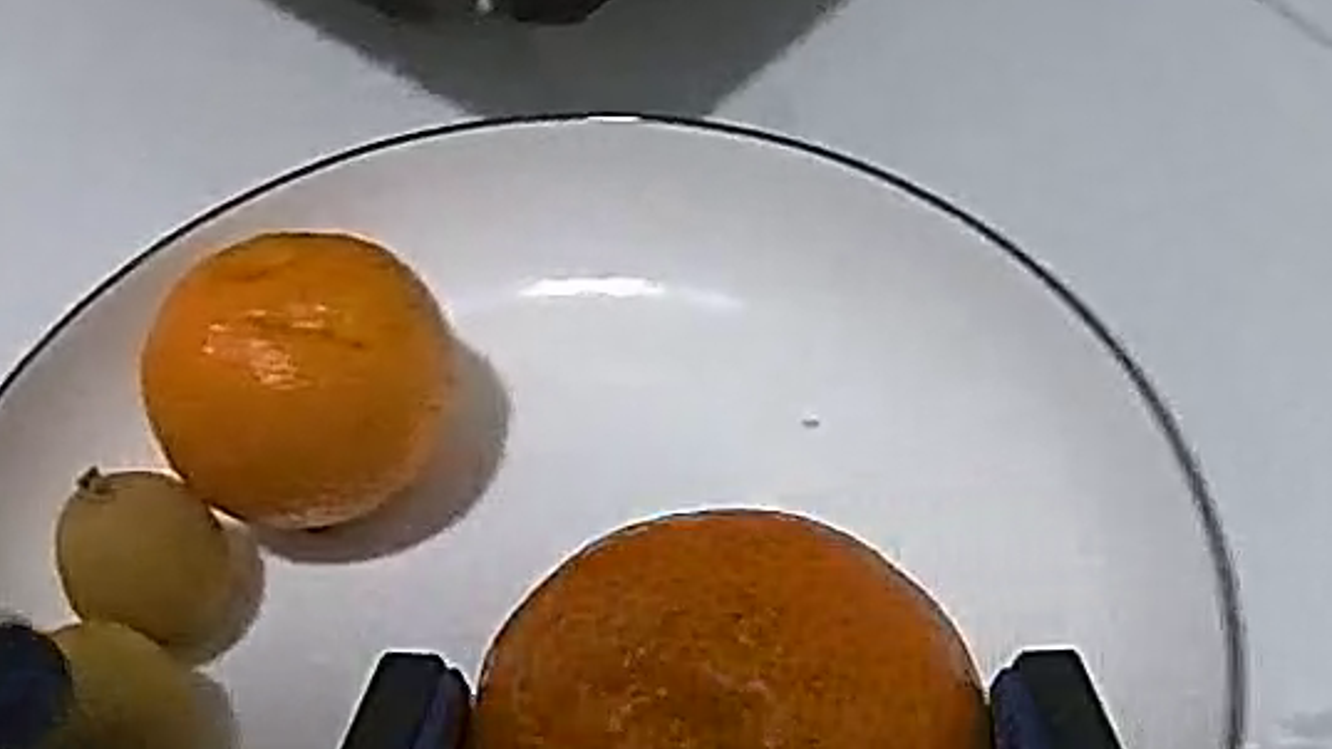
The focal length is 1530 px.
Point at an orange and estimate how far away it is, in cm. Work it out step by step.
Position in the image: (298, 360)
Edges: (140, 381), (455, 381)
Size in pixels = 455 - 140 = 315 px
Real size ~ 4.4 cm
Depth = focal length * real size / size in pixels = 1530 * 4.4 / 315 = 21.4 cm
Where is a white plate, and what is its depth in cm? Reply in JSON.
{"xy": [698, 316], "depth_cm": 23.7}
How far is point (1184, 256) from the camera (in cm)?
26.2
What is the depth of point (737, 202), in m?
0.236
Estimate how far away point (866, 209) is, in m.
0.229
